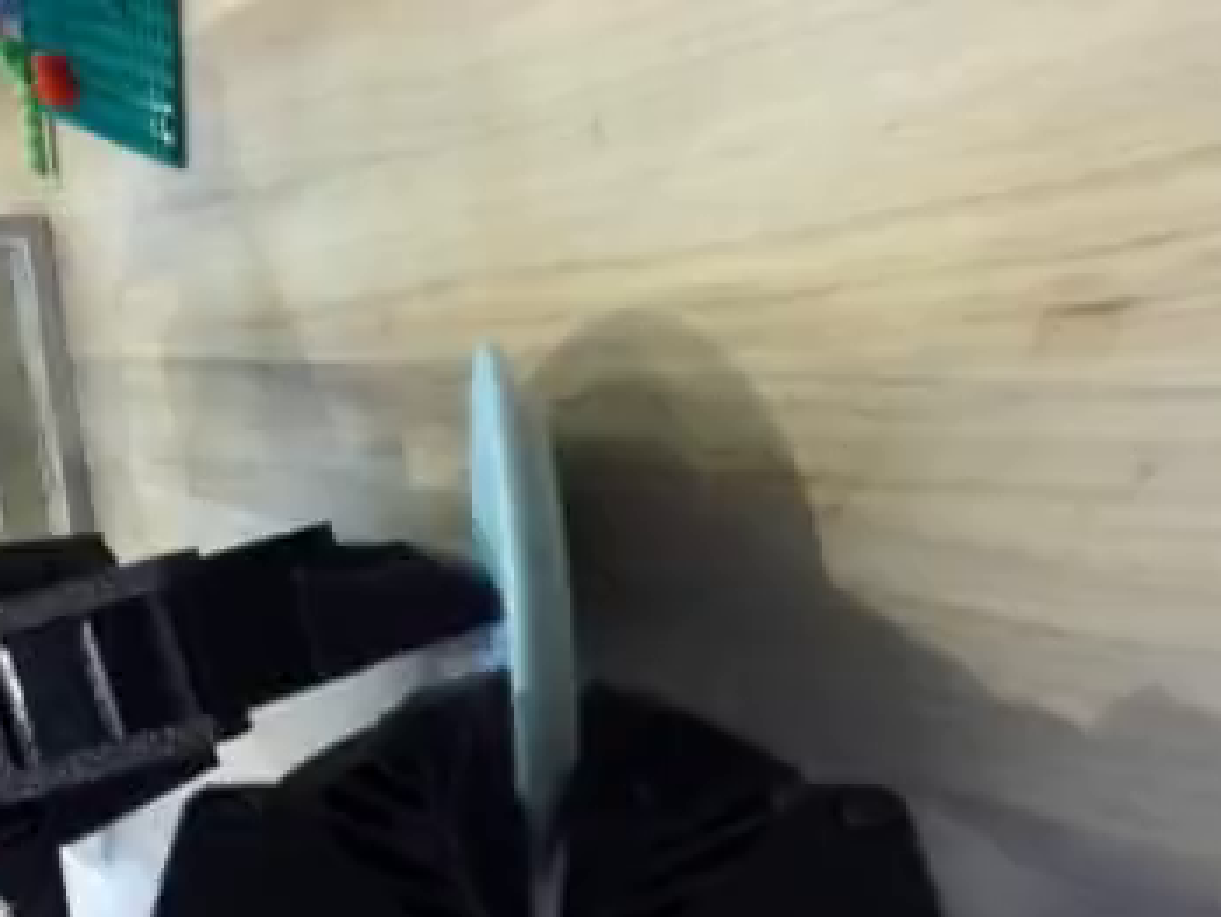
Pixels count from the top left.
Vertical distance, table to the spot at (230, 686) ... 6.4 cm
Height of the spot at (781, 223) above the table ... 0.0 cm
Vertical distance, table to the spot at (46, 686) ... 9.3 cm
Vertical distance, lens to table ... 14.5 cm
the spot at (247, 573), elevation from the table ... 5.5 cm
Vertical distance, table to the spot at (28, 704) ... 9.6 cm
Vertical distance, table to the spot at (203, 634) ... 6.7 cm
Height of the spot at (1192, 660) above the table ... 0.0 cm
